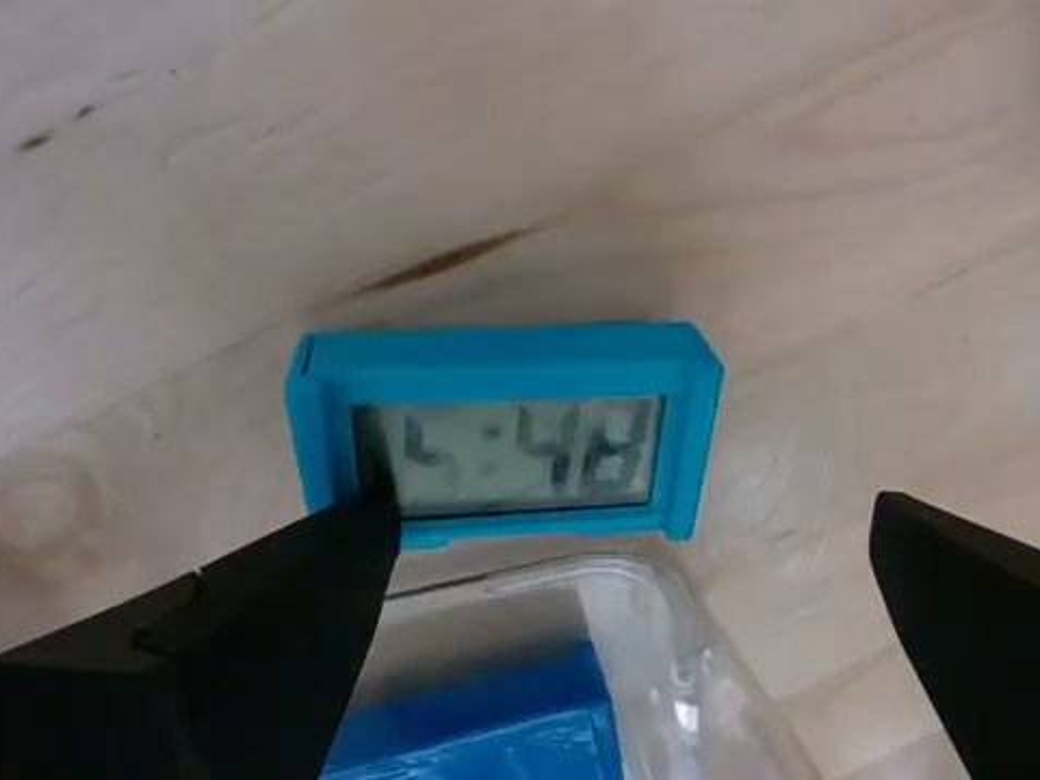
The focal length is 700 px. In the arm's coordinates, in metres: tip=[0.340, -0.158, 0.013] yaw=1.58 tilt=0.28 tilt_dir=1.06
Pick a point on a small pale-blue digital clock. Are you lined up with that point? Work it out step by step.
Small pale-blue digital clock: at (529, 430)
Where the gripper would land: (615, 496)
Error right in the picture ≈ -0.014 m
Error up in the picture ≈ 0.014 m
Picture right, in the arm's axes = (cos(yaw), sin(yaw)) = (cos(1.58), sin(1.58)) = (-0.009, 1.000)
Picture up, in the arm's axes = (-sin(yaw), cos(yaw)) = (-1.000, -0.009)
Move = error right × picture right + error up × picture up = -0.014 × (-0.009, 1.000) + 0.014 × (-1.000, -0.009) = (-0.014, -0.014) m
Target = tip + move = (0.340, -0.158) + (-0.014, -0.014) = (0.326, -0.172) m
Length of the move = √((-0.014)² + (-0.014)²) = 0.01980 m
Lined up (within 0.02 m)? 0.01980 < 0.02, so yes
